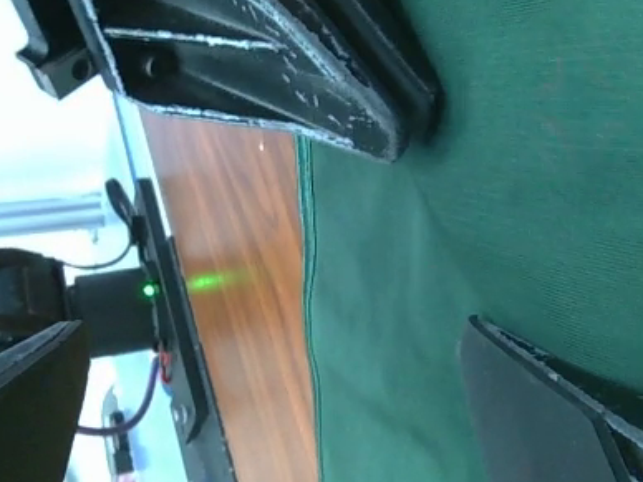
If I'm looking through this camera, how far away is the cloth at pixel <597, 143>? Answer in cm. Roughly is fine. about 12cm
Looking at this photo, what's the depth of the spot at pixel <347, 2>? Answer in cm. Roughly is fine. about 15cm
Which is further into the scene, the spot at pixel <279, 378> or the spot at pixel <441, 164>? the spot at pixel <279, 378>
What's the camera's distance to the spot at pixel <534, 68>? Answer in cm. Roughly is fine. about 13cm
